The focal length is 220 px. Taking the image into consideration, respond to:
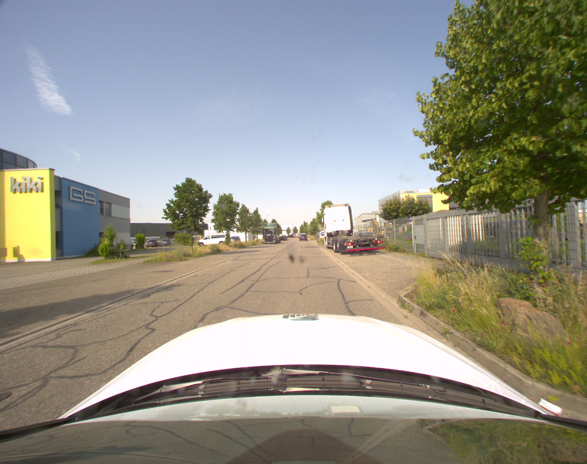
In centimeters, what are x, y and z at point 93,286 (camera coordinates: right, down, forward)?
(-654, 177, 703)

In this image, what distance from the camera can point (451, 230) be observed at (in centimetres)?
909

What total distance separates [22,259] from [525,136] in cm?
2800

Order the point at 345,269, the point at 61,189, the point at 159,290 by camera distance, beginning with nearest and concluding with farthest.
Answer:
the point at 159,290
the point at 345,269
the point at 61,189

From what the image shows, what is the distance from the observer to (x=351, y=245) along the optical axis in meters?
12.8

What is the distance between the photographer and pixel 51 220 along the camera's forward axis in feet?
55.6

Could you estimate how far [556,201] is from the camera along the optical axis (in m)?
3.13

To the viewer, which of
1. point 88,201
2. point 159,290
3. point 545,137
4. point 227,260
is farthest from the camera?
point 88,201

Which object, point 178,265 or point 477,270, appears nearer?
point 477,270

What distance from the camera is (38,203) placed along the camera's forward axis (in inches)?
668

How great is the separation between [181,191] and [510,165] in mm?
16905

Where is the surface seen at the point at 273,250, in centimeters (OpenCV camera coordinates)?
(-232, 186, 2097)

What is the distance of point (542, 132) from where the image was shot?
88.8 inches

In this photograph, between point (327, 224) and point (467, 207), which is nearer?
point (467, 207)

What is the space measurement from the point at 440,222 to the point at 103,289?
42.4 ft

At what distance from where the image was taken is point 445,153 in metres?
3.57

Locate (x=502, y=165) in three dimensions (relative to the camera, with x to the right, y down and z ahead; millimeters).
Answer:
(2343, -730, 2510)

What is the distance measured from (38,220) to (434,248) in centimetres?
2735

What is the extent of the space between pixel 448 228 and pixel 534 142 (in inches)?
313

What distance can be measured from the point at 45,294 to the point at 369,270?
985 centimetres

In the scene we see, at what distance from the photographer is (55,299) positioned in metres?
5.74

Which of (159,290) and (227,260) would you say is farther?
(227,260)

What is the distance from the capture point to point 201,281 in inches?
296
